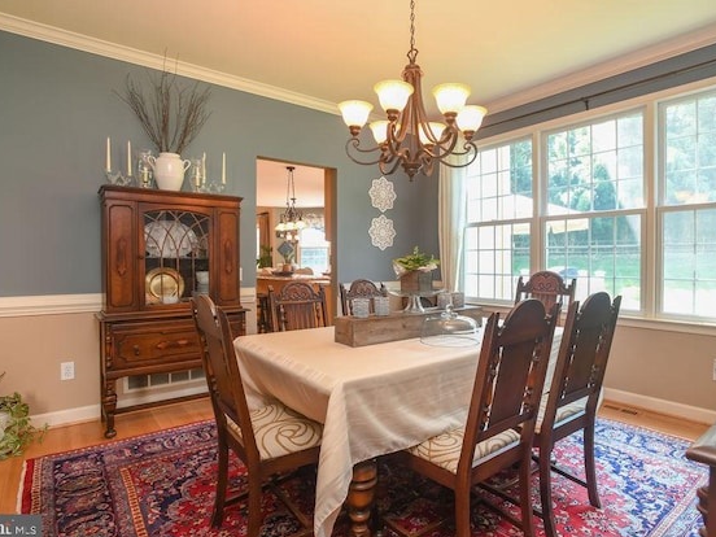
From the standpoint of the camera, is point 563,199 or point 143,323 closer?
point 143,323

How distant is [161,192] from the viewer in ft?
9.53

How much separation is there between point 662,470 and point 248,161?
3.60 metres

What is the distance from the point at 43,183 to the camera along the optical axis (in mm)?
2866

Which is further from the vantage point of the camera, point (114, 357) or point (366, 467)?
point (114, 357)

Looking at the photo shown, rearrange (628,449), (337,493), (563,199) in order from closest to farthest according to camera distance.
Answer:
1. (337,493)
2. (628,449)
3. (563,199)

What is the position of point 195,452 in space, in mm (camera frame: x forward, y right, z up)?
(2463, -948, -1071)

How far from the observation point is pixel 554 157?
380 cm

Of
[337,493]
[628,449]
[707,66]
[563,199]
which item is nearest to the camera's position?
[337,493]

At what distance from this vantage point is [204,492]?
203 cm

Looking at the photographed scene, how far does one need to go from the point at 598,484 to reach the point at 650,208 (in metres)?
2.15

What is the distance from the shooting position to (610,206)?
11.2 feet

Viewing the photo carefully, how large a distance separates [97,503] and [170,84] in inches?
114

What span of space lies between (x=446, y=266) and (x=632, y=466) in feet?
8.51

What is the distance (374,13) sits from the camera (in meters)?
2.62

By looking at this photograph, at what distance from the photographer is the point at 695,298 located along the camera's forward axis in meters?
2.98

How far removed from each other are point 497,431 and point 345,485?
0.54 m

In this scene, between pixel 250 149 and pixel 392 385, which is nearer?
pixel 392 385

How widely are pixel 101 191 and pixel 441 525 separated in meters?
2.83

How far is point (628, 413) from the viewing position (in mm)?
3062

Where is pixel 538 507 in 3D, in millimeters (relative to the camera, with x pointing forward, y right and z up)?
(1863, 815, -1075)

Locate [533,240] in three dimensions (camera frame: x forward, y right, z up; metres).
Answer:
(3.95, 1.68, 0.27)

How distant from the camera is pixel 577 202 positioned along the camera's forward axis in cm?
365
